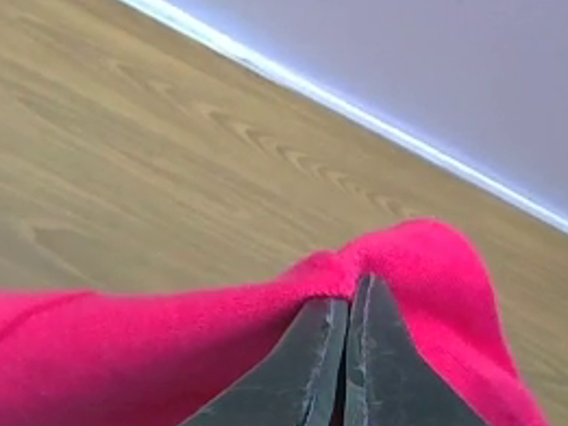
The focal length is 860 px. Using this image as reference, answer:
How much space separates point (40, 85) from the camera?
74.7cm

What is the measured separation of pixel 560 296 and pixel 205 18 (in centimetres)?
41.0

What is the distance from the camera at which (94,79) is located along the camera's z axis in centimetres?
76.0

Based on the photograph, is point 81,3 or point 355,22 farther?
point 81,3

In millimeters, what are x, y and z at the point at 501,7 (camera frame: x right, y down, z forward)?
(166, -157, 636)

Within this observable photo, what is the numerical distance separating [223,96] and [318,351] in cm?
67.9

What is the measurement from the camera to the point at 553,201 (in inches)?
30.02

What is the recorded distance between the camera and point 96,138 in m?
0.73

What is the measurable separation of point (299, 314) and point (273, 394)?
3.2 centimetres

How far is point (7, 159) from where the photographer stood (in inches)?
27.84

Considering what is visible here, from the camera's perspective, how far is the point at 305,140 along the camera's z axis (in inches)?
30.13

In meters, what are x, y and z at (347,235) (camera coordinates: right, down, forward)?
(0.054, 0.019, 0.723)

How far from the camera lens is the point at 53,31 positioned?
779 millimetres

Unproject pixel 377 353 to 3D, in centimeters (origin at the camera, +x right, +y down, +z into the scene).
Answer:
(1.2, 1.7, 10.6)

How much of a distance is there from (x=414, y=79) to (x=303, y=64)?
11.1cm

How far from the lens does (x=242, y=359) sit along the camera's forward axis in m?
0.15

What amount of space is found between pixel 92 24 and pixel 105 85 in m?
0.07

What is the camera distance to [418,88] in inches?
29.22

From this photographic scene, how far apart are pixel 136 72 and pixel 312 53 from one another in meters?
0.16
